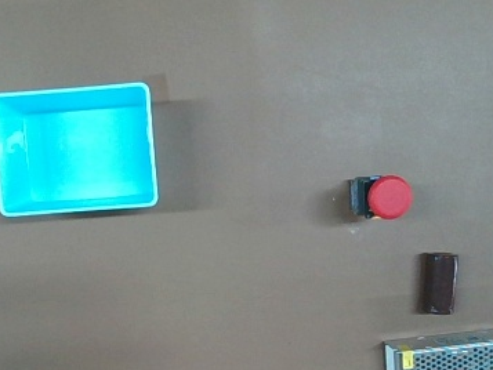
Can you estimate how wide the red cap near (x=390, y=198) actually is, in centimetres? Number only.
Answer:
4.0
